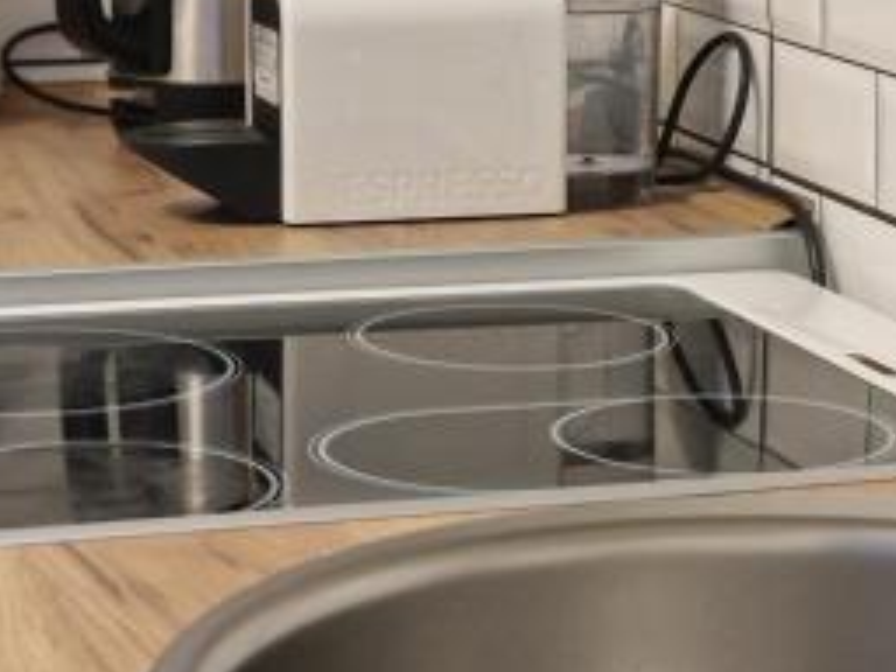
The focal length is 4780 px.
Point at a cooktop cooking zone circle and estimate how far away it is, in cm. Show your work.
Location: (516, 330)
Opposite edges: (351, 334), (670, 337)
Apparent size = sqrt((670 - 351)^2 + (337 - 334)^2) = 319 px
Real size: about 17.0 cm
Distance = focal length * real size / apparent size = 4780 * 17.0 / 319 = 254.7 cm
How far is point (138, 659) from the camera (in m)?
1.996
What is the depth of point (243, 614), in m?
2.031
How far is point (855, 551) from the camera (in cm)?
213.7
